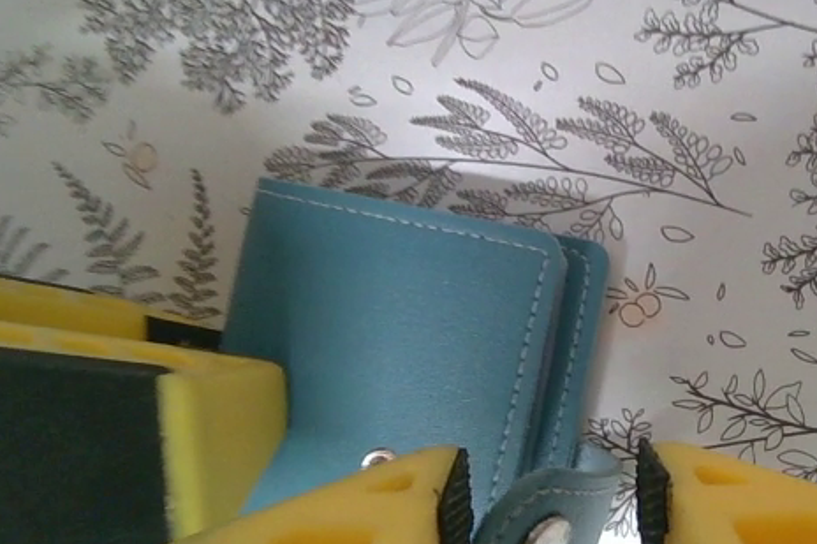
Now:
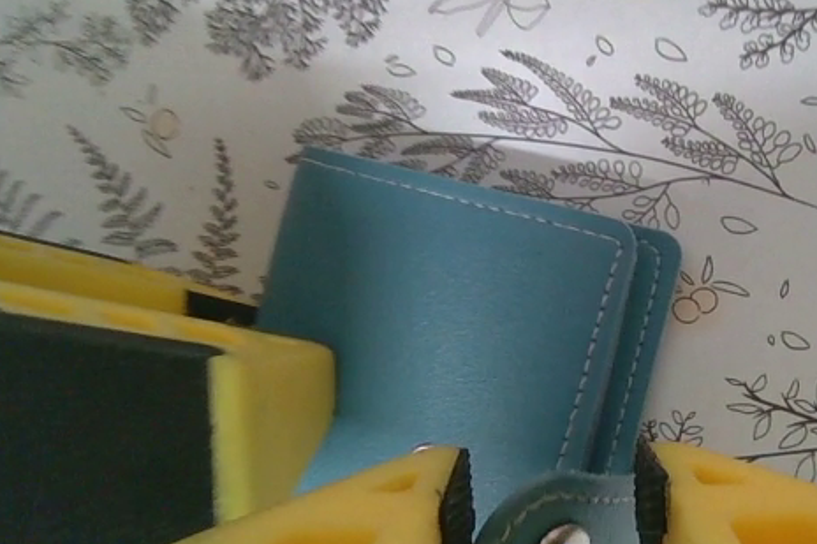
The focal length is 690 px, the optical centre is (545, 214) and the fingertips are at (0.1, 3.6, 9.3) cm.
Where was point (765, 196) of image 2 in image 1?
[700, 206]
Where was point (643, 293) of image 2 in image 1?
[575, 298]
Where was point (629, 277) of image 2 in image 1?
[559, 284]
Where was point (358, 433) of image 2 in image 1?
[313, 442]
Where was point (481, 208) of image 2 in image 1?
[420, 227]
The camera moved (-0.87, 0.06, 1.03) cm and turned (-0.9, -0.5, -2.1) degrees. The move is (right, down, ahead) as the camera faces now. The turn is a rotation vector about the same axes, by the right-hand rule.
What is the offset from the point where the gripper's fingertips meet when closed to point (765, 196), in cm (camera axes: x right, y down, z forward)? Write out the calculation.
Match in image 1: (700, 206)
Lens distortion: small
With the camera's turn undone = (700, 206) rotated by (0.9, 0.5, 2.1) degrees = (707, 201)
Parallax in x = 707 - 765 = -58 px
Pixels from centre = 707 - 545 = 162 px
Depth = (focal length * move right - pixels from centre * move ahead) / parallax = (690 * (-0.87) - 162 * 1.03) / (-58) = (-600.3 - 166.86) / (-58) = -767.16 / (-58) = 13.2 cm
Right of the camera = (x - centre x) * depth / focal length = (765 - 545) * 13.2 / 690 = 4.2 cm
Down from the camera = (y - centre y) * depth / focal length = (196 - 214) * 13.2 / 690 = -0.3 cm
From the fingertips = (right, down, depth) - fingertips = (4.2, -0.3, 13.2) - (0.1, 3.6, 9.3) = (4.1, -3.9, 3.9) cm
Between the fingers? no
